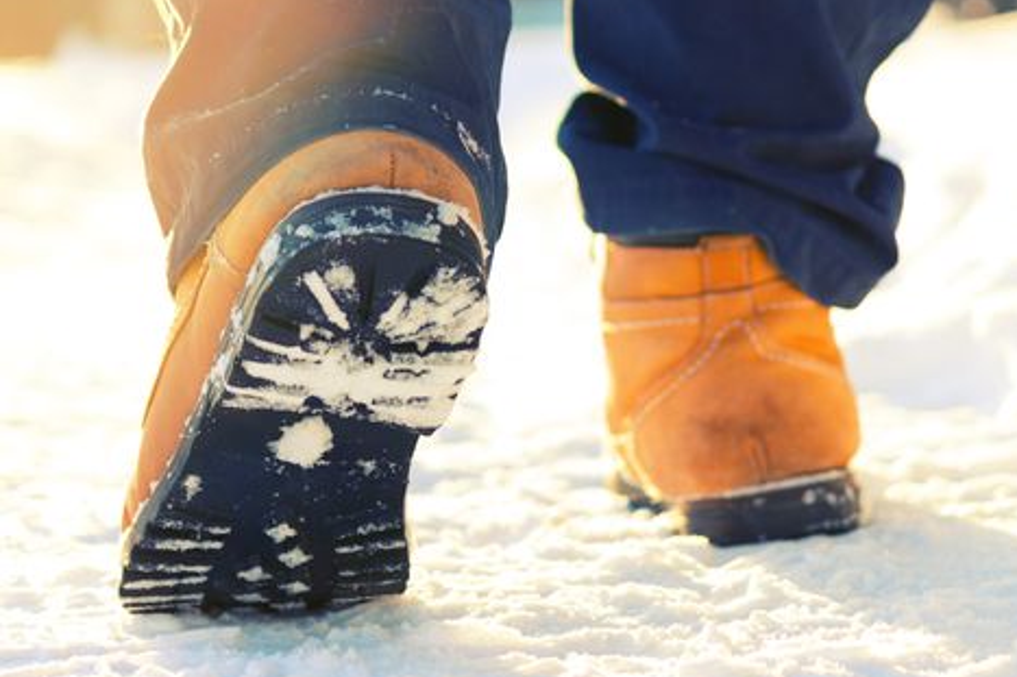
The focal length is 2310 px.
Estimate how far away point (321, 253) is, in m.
0.84
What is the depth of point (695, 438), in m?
1.13
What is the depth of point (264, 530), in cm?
91.7
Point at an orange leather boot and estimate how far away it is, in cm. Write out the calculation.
Position in the image: (308, 379)
Edges: (207, 606), (412, 140)
Apparent size = sqrt((412 - 207)^2 + (606 - 140)^2) = 509 px
True size ≈ 19.5 cm
Depth = focal length * true size / apparent size = 2310 * 19.5 / 509 = 88.5 cm
